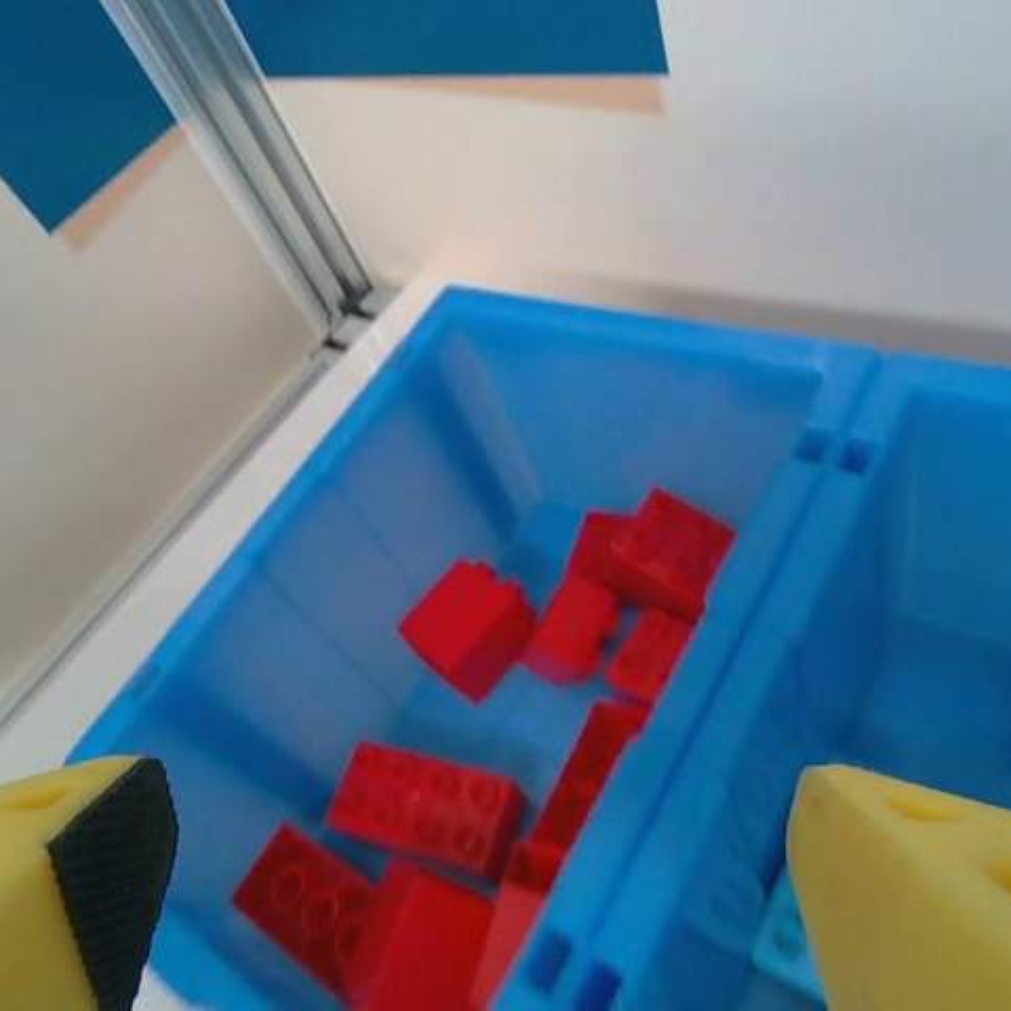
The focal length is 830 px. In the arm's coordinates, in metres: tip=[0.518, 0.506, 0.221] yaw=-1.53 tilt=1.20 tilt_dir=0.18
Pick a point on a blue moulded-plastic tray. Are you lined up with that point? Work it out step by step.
Blue moulded-plastic tray: at (519, 415)
Going straight down, the gripper lands at: (622, 961)
Offset right in the picture ≈ -0.026 m
Offset up in the picture ≈ 0.201 m
Picture right, in the arm's axes = (cos(yaw), sin(yaw)) = (cos(-1.53), sin(-1.53)) = (0.041, -0.999)
Picture up, in the arm's axes = (-sin(yaw), cos(yaw)) = (0.999, 0.041)
Move = offset right × picture right + offset up × picture up = -0.026 × (0.041, -0.999) + 0.201 × (0.999, 0.041) = (0.200, 0.034) m
New position = tip + move = (0.518, 0.506) + (0.200, 0.034) = (0.718, 0.540) m
Length of the move = √(0.200² + 0.034²) = 0.203 m
Lined up (within 0.02 m)? 0.203 ≥ 0.02, so no
